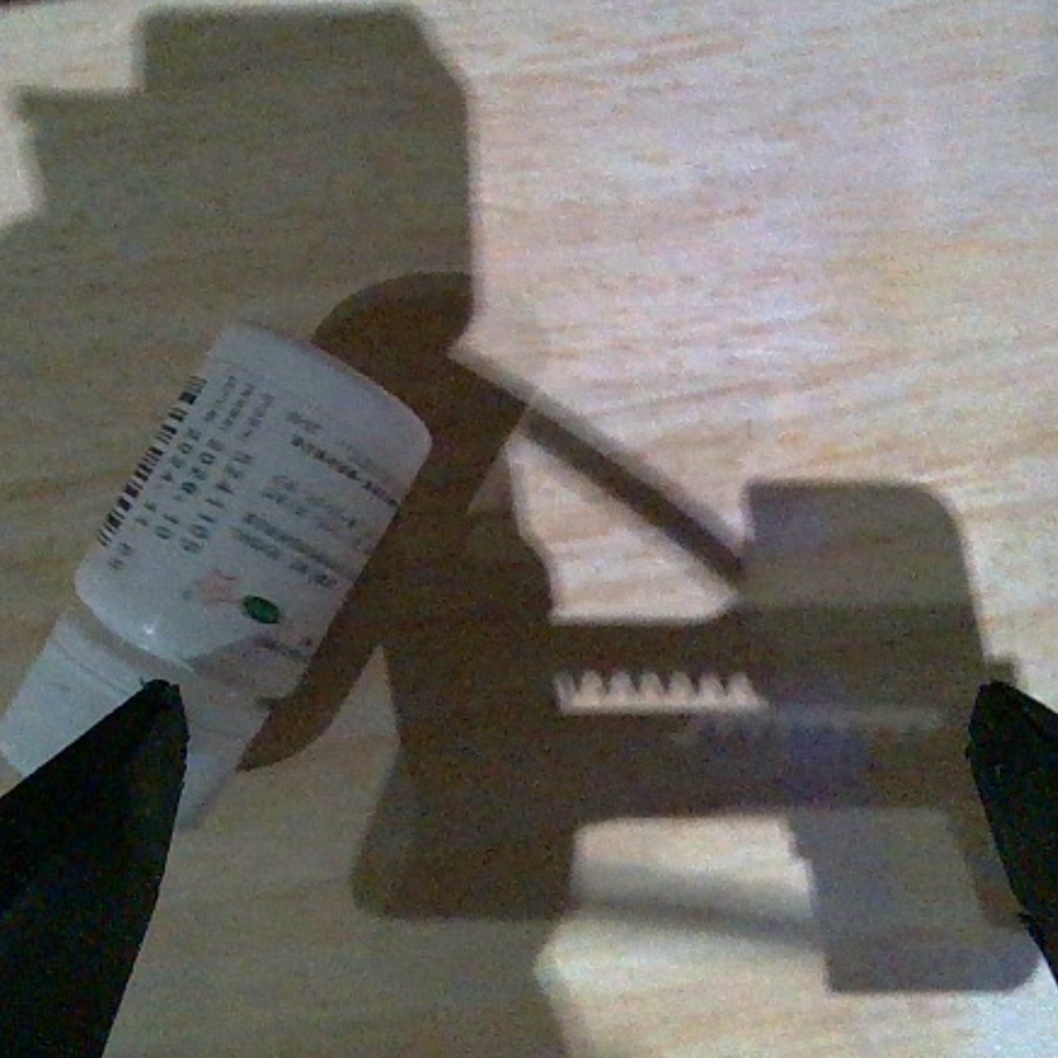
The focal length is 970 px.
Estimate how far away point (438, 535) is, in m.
0.13
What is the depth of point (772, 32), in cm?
14.5
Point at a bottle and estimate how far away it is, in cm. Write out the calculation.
Location: (241, 530)
Edges: (105, 523), (318, 645)
Size in pixels = sqrt((318 - 105)**2 + (645 - 523)**2) = 245 px
True size ~ 2.7 cm
Distance from the camera = focal length * true size / size in pixels = 970 * 2.7 / 245 = 10.7 cm
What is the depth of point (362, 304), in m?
0.14
